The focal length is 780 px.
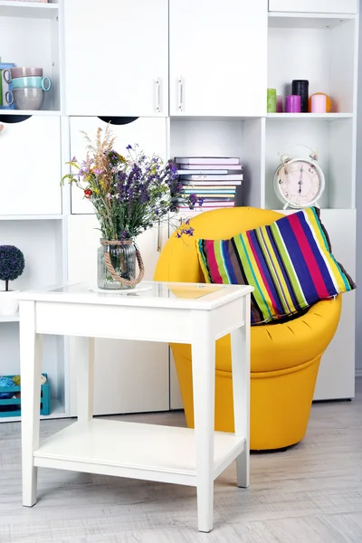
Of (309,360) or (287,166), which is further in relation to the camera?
(287,166)

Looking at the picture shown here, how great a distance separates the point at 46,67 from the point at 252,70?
0.94 metres

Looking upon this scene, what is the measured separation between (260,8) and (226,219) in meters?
0.97

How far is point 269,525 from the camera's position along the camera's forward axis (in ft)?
7.78

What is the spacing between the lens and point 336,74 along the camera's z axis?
3.82 metres

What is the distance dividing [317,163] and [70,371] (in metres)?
1.56

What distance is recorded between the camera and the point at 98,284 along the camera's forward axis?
2529mm

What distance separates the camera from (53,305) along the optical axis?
2.42 meters

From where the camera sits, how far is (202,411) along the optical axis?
7.49 ft

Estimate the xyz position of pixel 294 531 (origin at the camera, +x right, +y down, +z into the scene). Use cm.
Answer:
(34, 78, 232)

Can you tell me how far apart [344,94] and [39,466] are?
7.47ft

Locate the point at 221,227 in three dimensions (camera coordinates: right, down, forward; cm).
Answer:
(17, -19, 334)

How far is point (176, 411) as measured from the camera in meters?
3.59

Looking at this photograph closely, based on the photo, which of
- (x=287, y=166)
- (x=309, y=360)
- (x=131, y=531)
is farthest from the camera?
(x=287, y=166)

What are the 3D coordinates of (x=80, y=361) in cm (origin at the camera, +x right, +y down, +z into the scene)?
(-37, 33, 286)

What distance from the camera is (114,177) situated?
245 cm

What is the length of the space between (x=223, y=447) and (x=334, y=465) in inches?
22.5

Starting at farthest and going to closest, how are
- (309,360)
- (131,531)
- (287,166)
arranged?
(287,166)
(309,360)
(131,531)

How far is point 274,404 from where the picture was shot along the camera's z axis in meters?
2.93

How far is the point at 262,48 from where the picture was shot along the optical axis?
3479mm

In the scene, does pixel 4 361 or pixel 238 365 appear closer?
pixel 238 365

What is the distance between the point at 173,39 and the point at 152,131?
41 centimetres
